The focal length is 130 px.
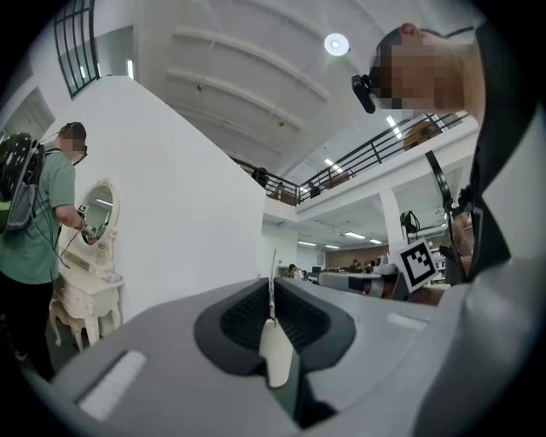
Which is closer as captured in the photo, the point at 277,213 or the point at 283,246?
the point at 277,213

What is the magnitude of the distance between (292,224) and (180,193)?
10.754ft

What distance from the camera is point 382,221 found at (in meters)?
3.482

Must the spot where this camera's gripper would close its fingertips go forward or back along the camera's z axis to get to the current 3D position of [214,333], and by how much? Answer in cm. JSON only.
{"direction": "back", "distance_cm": 6.5}

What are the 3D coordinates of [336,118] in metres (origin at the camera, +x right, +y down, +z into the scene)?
(2.080, -3.256, 3.298)

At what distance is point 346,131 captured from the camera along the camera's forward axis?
4186 millimetres

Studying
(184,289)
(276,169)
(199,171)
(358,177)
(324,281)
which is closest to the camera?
(324,281)

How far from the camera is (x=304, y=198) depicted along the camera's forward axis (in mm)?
3964

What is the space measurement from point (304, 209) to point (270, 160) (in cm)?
399.2

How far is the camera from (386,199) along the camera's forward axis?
5.568ft

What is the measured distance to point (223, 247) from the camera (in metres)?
1.185

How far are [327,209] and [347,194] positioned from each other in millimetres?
593

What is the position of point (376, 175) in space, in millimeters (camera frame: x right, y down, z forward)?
(1845, -765, 1855)

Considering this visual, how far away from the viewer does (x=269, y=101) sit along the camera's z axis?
3715mm

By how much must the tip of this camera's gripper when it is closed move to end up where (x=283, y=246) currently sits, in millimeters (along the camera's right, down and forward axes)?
(420, 992, 4667)

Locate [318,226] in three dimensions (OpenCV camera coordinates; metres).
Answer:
(1.598, 0.279, 4.295)

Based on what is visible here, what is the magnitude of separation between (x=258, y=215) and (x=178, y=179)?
0.938 metres

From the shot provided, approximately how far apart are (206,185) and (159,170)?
52.7 cm

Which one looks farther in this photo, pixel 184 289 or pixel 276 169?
pixel 276 169

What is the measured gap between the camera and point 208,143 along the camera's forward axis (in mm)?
1362

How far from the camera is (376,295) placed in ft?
0.506

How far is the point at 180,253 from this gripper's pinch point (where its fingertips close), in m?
1.212

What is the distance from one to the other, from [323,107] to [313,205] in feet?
12.731

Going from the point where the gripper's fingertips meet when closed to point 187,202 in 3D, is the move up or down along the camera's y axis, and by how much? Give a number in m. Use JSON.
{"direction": "up", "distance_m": 0.206}

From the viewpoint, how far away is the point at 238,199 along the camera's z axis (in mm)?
1391

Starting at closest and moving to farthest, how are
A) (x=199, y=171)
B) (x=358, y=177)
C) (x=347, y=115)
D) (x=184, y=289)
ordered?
(x=184, y=289) → (x=199, y=171) → (x=358, y=177) → (x=347, y=115)

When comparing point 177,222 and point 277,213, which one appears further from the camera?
point 277,213
